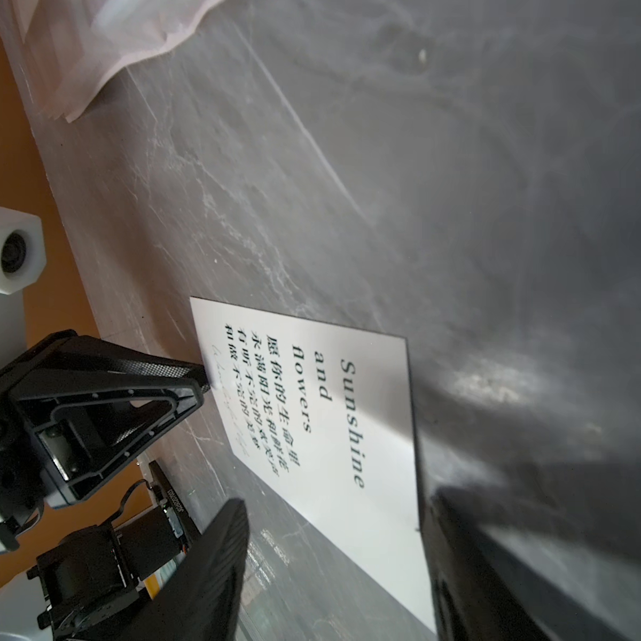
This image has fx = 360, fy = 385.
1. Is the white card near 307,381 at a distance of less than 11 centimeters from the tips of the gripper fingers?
yes
